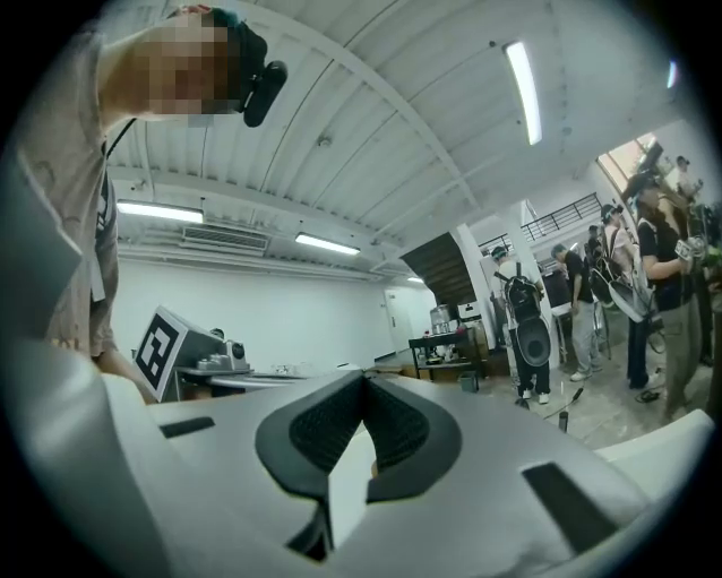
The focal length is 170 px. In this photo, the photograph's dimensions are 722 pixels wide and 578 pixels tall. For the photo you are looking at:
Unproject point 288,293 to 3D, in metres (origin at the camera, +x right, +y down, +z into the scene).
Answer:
(-1.479, 0.096, 3.304)

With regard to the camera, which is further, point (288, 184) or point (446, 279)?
point (446, 279)

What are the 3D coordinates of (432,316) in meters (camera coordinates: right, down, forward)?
(1.728, 0.660, 3.907)

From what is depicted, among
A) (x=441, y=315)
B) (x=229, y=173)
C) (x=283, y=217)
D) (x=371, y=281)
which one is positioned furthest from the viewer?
(x=371, y=281)

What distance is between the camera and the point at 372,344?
14.282ft

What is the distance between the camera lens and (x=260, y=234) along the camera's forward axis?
2.367m

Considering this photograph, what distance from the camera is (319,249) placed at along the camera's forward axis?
330.1 cm

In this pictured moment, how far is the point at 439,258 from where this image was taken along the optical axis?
3725mm

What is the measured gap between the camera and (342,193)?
203.9 centimetres

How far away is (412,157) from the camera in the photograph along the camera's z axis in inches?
63.44

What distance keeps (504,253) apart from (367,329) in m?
3.485

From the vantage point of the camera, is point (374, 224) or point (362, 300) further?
point (362, 300)

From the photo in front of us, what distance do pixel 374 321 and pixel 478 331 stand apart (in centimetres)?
267.2

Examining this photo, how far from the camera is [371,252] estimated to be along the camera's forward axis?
12.625 ft

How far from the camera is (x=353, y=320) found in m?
4.181

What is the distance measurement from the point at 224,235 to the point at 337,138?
203.7cm

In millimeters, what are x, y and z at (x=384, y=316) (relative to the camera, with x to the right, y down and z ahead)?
(682, 802, 4960)

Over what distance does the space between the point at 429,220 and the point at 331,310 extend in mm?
2813

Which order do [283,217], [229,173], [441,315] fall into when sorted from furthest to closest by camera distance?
[441,315], [283,217], [229,173]

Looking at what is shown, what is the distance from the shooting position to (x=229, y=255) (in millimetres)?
2290

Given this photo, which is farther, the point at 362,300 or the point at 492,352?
the point at 362,300

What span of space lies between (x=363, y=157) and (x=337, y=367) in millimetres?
3674

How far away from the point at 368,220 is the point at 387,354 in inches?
142.11
